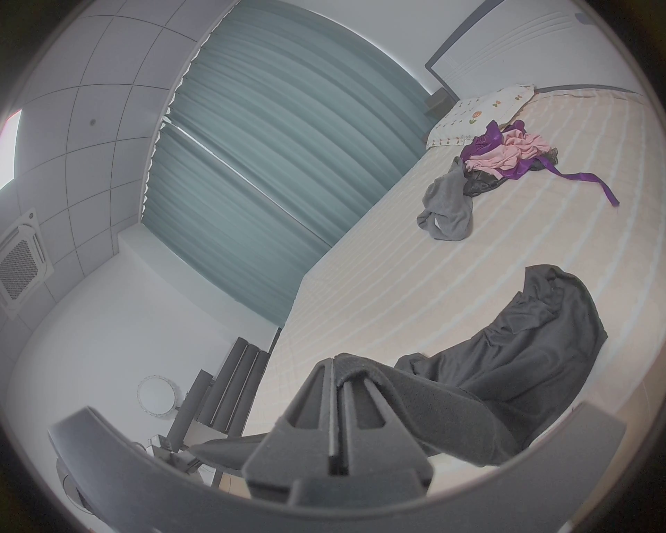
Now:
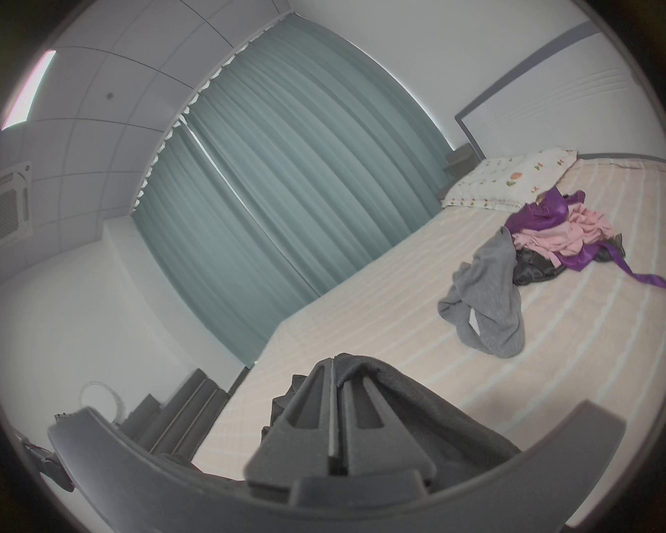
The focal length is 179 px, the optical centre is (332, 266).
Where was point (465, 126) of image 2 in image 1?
[436, 73]
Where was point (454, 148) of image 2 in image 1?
[431, 93]
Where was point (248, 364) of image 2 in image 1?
[280, 324]
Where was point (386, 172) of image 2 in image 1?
[371, 125]
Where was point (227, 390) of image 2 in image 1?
[267, 351]
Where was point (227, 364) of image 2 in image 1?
[263, 328]
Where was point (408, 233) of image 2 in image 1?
[400, 176]
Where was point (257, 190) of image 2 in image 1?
[257, 165]
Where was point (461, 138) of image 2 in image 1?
[435, 83]
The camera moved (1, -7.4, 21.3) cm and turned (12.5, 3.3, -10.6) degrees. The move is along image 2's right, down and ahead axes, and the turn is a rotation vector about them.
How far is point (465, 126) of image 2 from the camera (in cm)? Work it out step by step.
In image 1: (436, 73)
Lens distortion: too large to triangulate
Depth ≈ 79.7 cm
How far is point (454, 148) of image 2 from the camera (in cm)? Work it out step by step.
In image 1: (431, 93)
Lens distortion: too large to triangulate
Depth ≈ 110.5 cm
